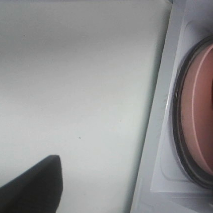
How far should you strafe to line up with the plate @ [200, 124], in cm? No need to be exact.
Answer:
Roughly 9 centimetres right.
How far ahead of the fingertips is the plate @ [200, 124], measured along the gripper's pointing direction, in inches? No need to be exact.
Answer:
Roughly 9 inches.
